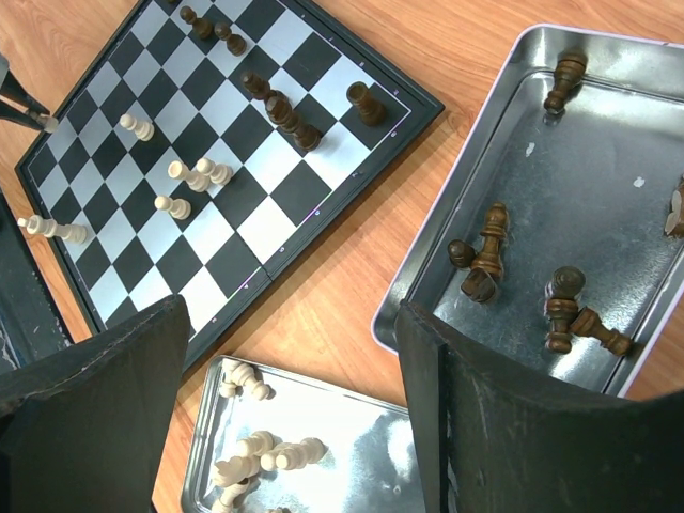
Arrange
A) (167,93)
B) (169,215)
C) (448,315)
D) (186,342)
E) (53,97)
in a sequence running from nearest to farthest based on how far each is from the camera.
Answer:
(186,342) → (448,315) → (169,215) → (167,93) → (53,97)

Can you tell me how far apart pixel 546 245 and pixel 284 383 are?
7.41 inches

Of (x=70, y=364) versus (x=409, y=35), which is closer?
(x=70, y=364)

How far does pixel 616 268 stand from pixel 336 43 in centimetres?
23.1

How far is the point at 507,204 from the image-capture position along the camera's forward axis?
11.06 inches

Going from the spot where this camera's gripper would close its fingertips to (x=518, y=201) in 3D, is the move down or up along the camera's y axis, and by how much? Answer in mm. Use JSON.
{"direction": "up", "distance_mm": 50}

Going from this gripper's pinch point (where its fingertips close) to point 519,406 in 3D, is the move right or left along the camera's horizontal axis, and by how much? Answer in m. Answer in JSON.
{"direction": "right", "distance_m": 0.042}

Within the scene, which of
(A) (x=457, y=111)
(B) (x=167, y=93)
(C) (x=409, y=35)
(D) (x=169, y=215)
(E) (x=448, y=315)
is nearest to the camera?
(E) (x=448, y=315)

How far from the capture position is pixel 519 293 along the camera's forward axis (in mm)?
270

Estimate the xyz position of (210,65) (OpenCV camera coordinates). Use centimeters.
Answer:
(-11.0, -15.8, 37.0)

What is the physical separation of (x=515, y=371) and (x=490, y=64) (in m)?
0.265

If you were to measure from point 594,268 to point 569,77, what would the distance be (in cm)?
10.8

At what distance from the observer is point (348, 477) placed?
0.289 metres

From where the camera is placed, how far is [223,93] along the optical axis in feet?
1.179

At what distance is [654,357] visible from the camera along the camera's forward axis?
243mm

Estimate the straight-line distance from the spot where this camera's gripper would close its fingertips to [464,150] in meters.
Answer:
0.146

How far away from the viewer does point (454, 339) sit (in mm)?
108

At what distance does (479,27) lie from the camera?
0.309 metres

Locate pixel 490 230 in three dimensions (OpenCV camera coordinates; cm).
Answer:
(8.4, -1.5, 26.9)

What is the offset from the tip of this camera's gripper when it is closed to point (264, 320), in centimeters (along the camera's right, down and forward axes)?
(-4.0, 2.9, 18.5)

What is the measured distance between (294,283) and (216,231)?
72mm

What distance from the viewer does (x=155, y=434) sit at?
11.4cm

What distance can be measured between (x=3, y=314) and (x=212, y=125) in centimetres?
31.7

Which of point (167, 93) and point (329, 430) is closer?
point (329, 430)

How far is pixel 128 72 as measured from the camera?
0.411 meters

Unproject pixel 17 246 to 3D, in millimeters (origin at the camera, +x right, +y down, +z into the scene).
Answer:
(-350, -11, 466)
